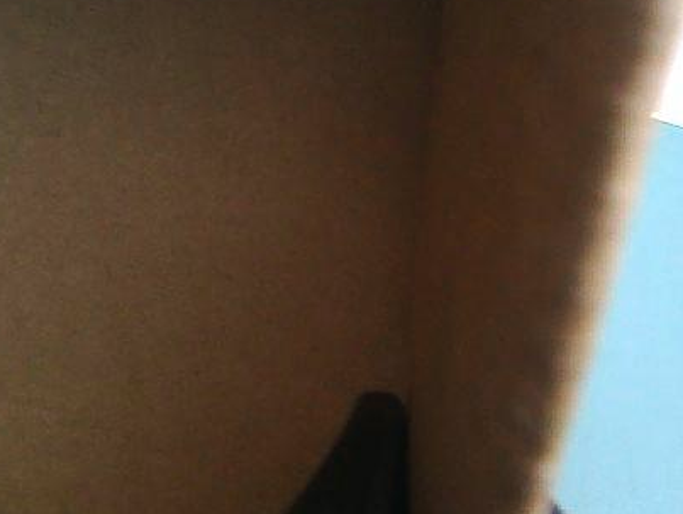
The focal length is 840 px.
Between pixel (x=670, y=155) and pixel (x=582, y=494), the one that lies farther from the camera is pixel (x=670, y=155).
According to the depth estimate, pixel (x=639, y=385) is 51.7 cm from the camera.
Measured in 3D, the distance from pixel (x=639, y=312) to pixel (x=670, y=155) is 14.3 cm.
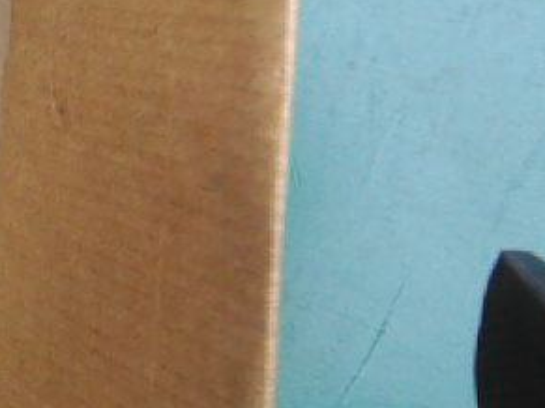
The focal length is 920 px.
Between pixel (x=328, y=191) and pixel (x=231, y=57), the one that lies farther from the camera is pixel (x=328, y=191).
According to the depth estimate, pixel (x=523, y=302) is 11.2 cm from the camera.
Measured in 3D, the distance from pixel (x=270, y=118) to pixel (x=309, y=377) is 13.5 cm.
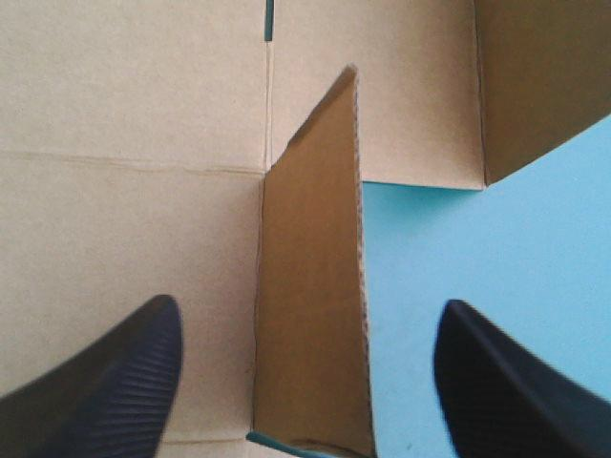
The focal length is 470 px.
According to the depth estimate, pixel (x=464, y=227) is 21.4 cm from the camera.
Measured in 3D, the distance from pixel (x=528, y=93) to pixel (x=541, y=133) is 2.0 cm.
